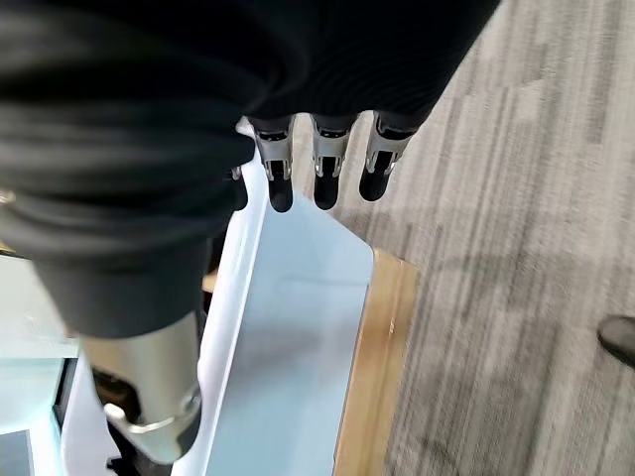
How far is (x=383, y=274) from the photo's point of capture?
53.5 cm

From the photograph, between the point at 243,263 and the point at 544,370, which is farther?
the point at 544,370

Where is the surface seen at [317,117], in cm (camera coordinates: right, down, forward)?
(0.5, -4.5, 10.3)

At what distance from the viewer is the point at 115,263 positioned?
0.179 ft

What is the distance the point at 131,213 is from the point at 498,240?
2.085 ft

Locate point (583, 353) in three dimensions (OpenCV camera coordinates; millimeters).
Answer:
(434, 155, 482)

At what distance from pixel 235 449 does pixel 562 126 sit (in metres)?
0.686

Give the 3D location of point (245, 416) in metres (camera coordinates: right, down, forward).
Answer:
(-0.060, 0.171, 0.330)

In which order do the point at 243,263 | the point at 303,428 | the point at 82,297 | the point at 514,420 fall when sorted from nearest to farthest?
the point at 82,297, the point at 243,263, the point at 303,428, the point at 514,420

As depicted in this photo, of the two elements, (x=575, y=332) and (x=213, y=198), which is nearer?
(x=213, y=198)

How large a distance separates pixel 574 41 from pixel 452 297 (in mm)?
492

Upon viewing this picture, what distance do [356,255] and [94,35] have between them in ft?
1.440

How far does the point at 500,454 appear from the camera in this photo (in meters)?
0.539

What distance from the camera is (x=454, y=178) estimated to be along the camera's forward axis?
616mm

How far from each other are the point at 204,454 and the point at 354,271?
291 millimetres

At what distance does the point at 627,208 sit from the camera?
1.530ft

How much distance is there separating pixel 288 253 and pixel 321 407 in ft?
0.842

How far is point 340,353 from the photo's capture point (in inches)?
18.60

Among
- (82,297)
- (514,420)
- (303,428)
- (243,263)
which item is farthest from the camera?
(514,420)

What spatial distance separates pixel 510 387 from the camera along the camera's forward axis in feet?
1.758

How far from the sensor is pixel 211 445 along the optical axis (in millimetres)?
284

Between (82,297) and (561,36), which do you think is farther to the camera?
(561,36)

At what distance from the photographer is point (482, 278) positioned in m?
0.572
